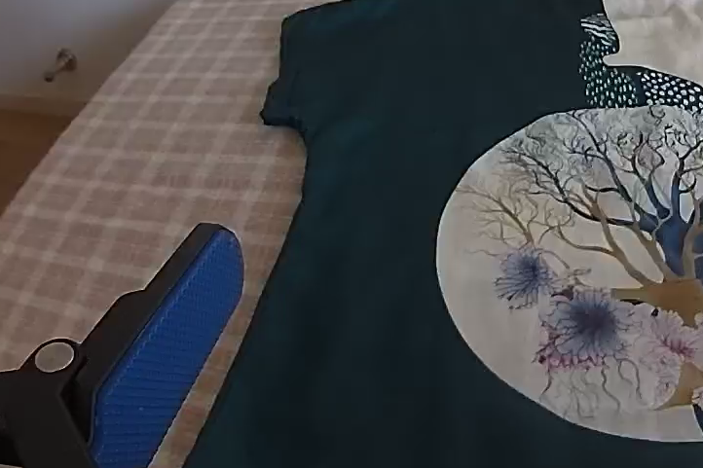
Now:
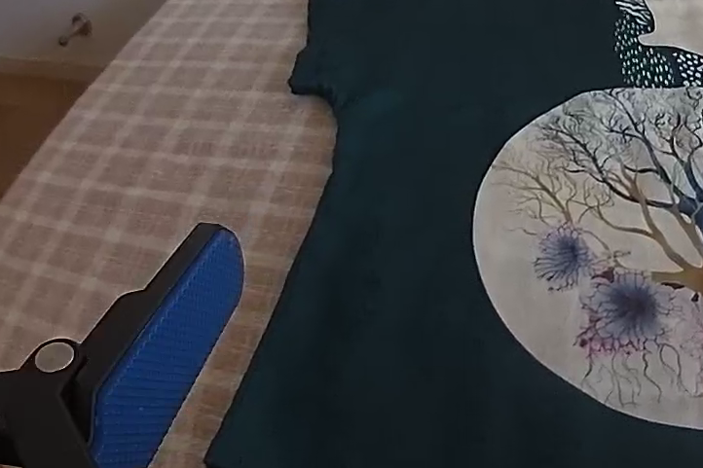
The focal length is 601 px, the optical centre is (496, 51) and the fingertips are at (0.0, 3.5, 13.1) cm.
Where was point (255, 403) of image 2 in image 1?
[228, 422]
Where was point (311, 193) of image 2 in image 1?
[281, 221]
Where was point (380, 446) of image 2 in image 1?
[346, 460]
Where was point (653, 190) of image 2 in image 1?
[614, 208]
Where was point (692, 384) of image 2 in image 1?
[651, 398]
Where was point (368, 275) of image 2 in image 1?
[337, 299]
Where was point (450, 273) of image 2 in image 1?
[415, 295]
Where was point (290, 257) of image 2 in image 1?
[261, 283]
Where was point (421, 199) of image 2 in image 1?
[388, 224]
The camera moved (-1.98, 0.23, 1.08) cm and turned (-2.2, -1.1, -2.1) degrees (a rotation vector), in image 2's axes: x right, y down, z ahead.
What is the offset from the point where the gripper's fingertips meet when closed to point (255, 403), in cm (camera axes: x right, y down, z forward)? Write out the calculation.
Same point in image 1: (228, 422)
Lens distortion: too large to triangulate
Depth by eye ~ 22.9 cm
Right of the camera ~ -11.3 cm
Down from the camera ~ 16.5 cm
Offset = (right, down, depth) - fingertips = (-11.3, 16.5, 22.9) - (0.0, 3.5, 13.1) = (-11.3, 13.0, 9.8) cm
Between the fingers? no
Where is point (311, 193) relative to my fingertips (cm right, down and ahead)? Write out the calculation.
Same point in image 1: (281, 221)
Lens distortion: too large to triangulate
Depth by eye ~ 35.9 cm
Right of the camera ~ -11.7 cm
Down from the camera ~ 9.0 cm
Offset = (right, down, depth) - fingertips = (-11.7, 9.0, 35.9) - (0.0, 3.5, 13.1) = (-11.7, 5.5, 22.8) cm
Between the fingers? no
